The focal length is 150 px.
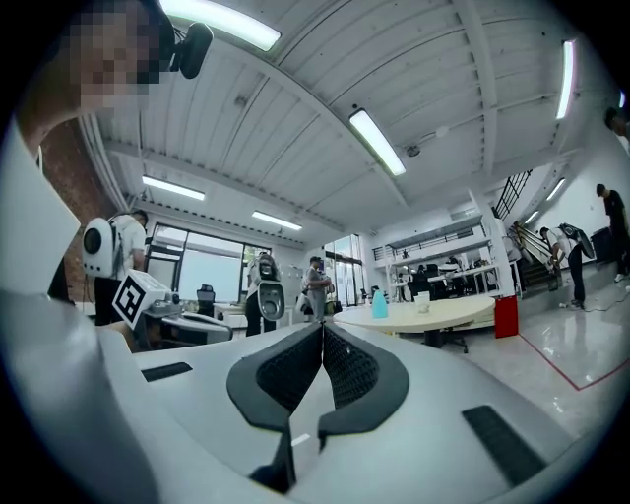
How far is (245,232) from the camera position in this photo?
4.169 metres

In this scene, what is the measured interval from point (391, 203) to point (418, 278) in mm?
2016

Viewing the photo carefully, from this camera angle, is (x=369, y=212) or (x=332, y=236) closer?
(x=369, y=212)

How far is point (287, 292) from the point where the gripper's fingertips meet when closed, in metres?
4.382

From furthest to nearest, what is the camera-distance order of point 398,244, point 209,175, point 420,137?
point 398,244
point 209,175
point 420,137

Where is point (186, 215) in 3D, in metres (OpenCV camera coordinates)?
(-3.552, -0.943, 3.058)

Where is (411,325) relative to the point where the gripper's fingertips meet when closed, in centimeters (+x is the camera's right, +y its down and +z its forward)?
(32.1, 20.6, 33.3)

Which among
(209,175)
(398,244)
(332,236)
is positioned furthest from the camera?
(332,236)

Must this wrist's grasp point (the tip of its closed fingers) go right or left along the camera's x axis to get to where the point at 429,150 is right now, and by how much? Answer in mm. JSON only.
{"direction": "right", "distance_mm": 1749}

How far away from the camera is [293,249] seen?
214.99 inches

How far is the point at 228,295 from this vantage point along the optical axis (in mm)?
3763

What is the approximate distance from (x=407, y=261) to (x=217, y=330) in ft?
9.646

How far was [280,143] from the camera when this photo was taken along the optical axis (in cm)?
179.2

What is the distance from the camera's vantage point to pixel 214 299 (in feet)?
9.867

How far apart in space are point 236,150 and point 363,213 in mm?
3075

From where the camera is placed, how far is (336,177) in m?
2.525

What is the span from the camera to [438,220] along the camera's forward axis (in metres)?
5.929

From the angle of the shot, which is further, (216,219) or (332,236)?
(332,236)

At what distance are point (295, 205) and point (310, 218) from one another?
1.593 feet

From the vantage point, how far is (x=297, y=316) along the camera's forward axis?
411.2 centimetres

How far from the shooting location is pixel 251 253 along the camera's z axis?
4491 mm

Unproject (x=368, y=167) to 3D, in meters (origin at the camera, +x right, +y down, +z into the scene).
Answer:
(0.803, -1.425, 2.294)

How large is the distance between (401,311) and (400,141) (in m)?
2.302

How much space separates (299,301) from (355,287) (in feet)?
12.904

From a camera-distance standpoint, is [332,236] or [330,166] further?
[332,236]

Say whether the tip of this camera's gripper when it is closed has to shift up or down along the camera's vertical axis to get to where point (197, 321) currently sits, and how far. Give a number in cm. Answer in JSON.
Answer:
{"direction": "down", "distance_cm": 6.3}

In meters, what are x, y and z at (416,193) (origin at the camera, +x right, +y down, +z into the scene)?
(2.137, -1.294, 2.891)
